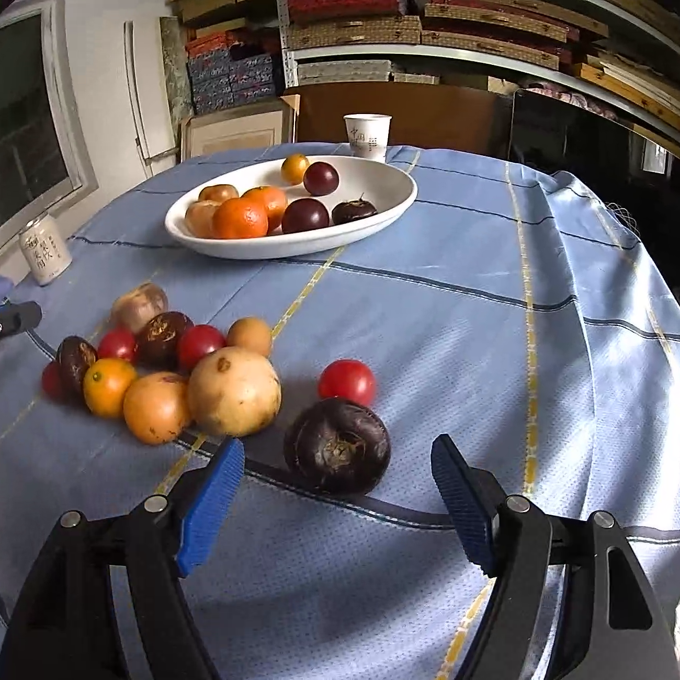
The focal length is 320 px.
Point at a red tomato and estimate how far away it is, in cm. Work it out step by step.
Position in the image: (348, 382)
Edges: (320, 376), (376, 385)
Span in pixels = sqrt((376 - 320)^2 + (385 - 376)^2) = 57 px
Real span: about 2.6 cm
Depth = focal length * real span / span in pixels = 320 * 2.6 / 57 = 14.6 cm
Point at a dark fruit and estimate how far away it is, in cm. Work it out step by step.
Position in the image: (337, 445)
Edges: (300, 414), (377, 483)
Span in pixels = sqrt((377 - 300)^2 + (483 - 414)^2) = 103 px
Real span: about 4.1 cm
Depth = focal length * real span / span in pixels = 320 * 4.1 / 103 = 12.7 cm
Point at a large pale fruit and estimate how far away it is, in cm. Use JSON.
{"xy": [235, 393], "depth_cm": 13.4}
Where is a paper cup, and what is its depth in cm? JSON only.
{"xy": [367, 134], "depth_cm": 39.7}
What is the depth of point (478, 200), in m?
0.339
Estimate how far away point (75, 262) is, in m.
0.322
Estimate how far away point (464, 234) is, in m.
0.277
